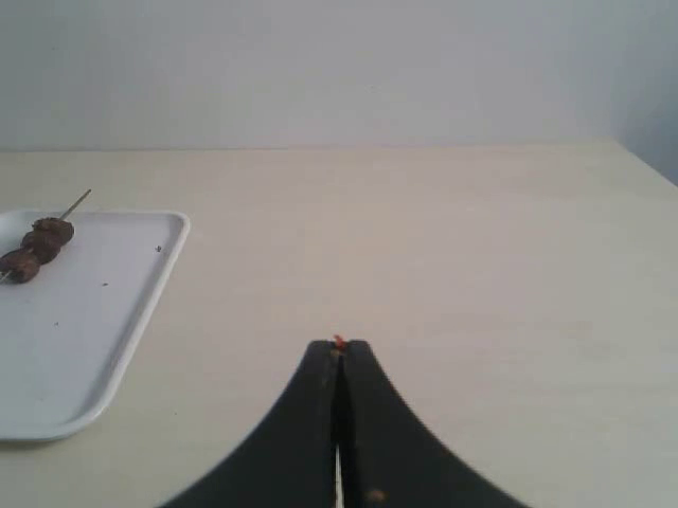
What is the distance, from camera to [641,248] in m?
0.50

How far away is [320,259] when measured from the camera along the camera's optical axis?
0.47 metres

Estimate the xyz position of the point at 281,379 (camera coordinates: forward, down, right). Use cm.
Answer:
(35.3, 9.8, -3.8)

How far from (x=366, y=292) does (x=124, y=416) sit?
7.83 inches

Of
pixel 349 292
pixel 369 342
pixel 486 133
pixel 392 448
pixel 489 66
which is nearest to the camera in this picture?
pixel 392 448

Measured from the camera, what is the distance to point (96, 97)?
2.035 feet

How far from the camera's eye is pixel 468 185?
0.60m

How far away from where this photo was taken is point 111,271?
0.45 m

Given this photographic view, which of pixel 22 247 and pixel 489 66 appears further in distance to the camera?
pixel 489 66

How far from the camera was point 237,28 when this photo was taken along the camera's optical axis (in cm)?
58.0

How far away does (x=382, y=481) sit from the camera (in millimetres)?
66

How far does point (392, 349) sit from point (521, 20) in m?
0.42

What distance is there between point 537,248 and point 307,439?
46.0cm

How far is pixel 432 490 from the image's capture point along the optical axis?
64mm

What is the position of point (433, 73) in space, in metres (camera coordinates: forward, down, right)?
(0.621, -0.190, 0.114)

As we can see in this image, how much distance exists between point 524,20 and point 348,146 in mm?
248

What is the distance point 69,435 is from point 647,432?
0.35 m

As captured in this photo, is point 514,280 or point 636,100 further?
point 636,100

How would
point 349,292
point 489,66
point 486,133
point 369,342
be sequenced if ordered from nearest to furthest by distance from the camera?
1. point 369,342
2. point 349,292
3. point 489,66
4. point 486,133

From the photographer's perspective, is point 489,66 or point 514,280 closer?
point 514,280

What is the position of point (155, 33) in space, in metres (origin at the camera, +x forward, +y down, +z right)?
(0.580, -0.221, -0.201)

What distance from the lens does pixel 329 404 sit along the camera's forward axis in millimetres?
88

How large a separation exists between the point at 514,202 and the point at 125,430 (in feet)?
1.42
